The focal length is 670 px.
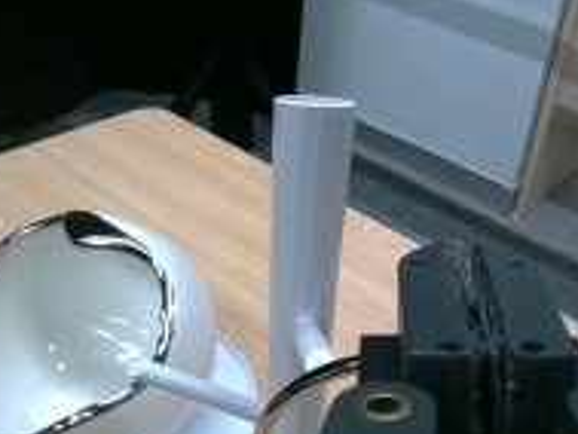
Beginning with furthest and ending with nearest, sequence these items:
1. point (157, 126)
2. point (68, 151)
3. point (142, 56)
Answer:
point (142, 56)
point (157, 126)
point (68, 151)

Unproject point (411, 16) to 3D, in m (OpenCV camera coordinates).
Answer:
(0.307, -0.496, 1.650)

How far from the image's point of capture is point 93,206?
592 mm

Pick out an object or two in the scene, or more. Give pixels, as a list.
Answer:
- ring (282, 417)

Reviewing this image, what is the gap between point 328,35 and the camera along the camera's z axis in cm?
186.3

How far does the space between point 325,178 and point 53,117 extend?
1.452 m

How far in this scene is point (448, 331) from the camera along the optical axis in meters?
0.082

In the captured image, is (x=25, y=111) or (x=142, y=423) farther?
(x=25, y=111)

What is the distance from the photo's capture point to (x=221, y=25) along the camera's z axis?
5.384 ft

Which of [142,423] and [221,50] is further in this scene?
[221,50]

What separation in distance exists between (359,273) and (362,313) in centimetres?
4.7

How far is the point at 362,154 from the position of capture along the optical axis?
1.887m

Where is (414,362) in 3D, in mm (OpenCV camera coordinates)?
(15, 17, 78)

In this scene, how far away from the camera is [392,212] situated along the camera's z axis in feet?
5.455

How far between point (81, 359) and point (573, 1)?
4.335 feet

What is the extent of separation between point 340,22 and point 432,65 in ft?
0.981

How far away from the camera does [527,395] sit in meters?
0.074

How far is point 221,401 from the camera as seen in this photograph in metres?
0.228
